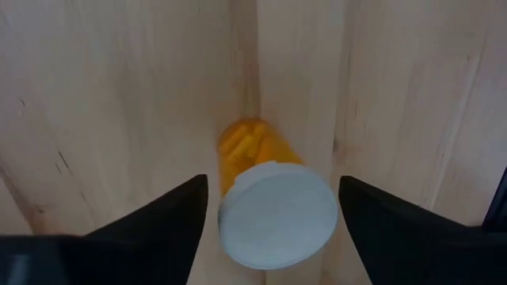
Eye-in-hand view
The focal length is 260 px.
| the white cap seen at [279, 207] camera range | 0.091 m. |
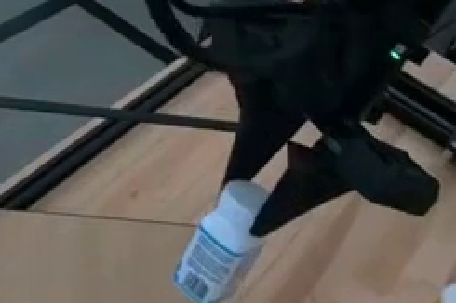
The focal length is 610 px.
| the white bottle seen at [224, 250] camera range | 0.404 m. |
